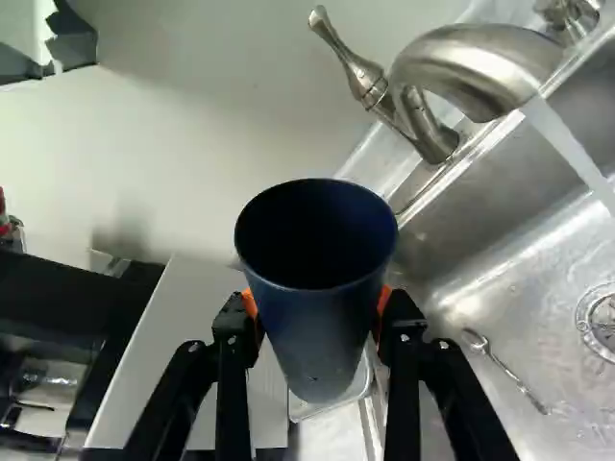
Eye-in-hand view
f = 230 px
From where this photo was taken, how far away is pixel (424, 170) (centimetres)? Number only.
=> 39
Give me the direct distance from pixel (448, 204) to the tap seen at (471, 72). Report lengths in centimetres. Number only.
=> 27
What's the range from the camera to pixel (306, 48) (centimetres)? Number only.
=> 35
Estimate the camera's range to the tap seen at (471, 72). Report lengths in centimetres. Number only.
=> 13
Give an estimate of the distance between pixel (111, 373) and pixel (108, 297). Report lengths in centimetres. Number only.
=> 14
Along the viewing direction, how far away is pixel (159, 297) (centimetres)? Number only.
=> 44
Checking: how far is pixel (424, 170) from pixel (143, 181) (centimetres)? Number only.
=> 55
